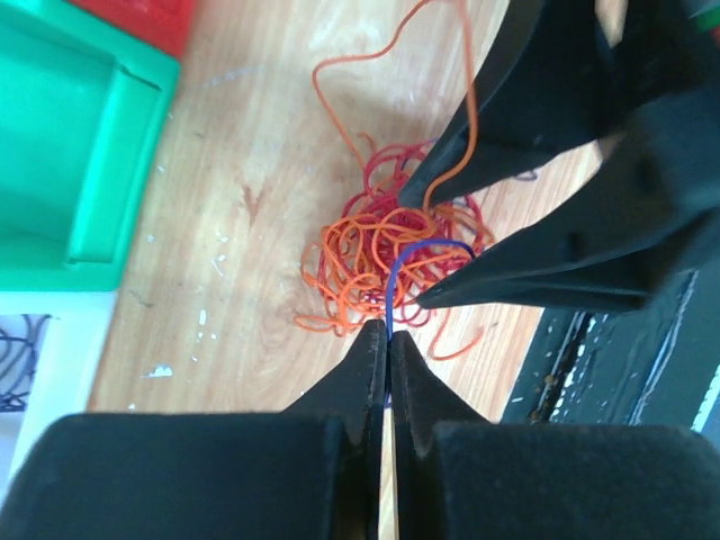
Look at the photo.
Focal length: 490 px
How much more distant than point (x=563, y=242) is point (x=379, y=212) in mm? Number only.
148
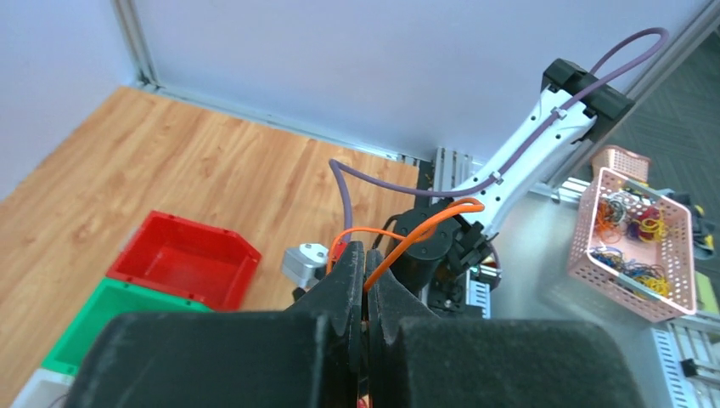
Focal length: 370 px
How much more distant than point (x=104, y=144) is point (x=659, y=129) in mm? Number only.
2111
